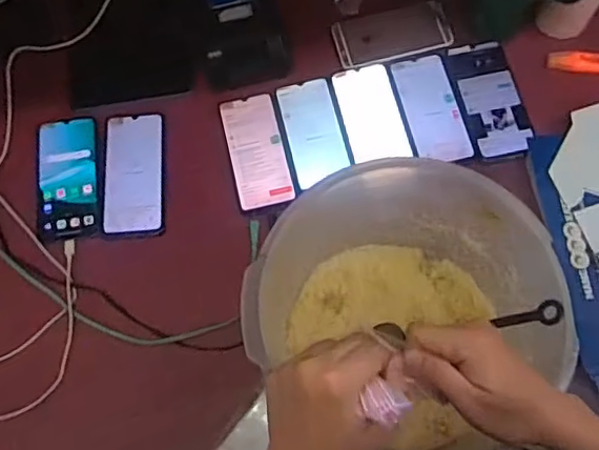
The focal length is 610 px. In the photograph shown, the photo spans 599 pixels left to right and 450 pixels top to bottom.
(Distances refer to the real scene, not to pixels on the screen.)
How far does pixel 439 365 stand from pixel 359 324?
255 mm

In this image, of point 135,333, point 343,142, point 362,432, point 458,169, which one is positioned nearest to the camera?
point 362,432

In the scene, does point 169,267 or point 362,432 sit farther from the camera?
point 169,267

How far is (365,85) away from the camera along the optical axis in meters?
0.812

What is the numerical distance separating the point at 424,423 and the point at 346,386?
0.733 ft

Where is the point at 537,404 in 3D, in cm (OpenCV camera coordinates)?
(15.1, 11.3, 38.7)

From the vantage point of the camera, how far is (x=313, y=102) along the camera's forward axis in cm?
80.7

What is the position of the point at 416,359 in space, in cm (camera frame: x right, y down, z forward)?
(7.6, 8.7, 39.5)

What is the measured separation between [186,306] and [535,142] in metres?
0.474

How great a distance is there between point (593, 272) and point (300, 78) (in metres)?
0.436

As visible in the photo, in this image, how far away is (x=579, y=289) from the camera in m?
0.704

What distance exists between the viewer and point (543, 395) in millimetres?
391

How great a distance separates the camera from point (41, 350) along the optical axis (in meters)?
0.702

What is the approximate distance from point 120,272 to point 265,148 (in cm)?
23.8

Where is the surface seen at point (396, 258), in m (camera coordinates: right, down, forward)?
(0.109, 0.037, 0.684)

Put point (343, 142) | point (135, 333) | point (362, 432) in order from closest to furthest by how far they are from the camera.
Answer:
point (362, 432) → point (135, 333) → point (343, 142)

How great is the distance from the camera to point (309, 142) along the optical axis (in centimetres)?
79.0

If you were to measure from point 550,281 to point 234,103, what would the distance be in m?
0.469

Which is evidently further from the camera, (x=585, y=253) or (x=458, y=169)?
(x=585, y=253)

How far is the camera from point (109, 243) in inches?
29.68

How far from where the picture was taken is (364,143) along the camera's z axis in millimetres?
789

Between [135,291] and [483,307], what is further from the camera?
[135,291]

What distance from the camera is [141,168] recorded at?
0.780 meters
